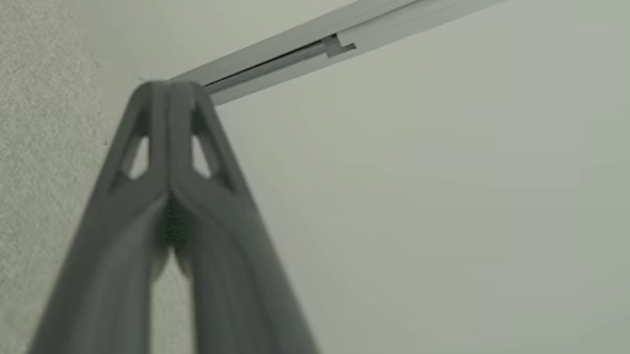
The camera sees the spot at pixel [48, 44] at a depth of 30.6 centimetres.
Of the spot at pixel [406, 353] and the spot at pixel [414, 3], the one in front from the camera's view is the spot at pixel [414, 3].
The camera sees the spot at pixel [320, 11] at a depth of 70.0 centimetres.
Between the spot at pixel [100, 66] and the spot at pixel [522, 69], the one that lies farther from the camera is the spot at pixel [522, 69].
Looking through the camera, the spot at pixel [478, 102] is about 78.9 centimetres away.
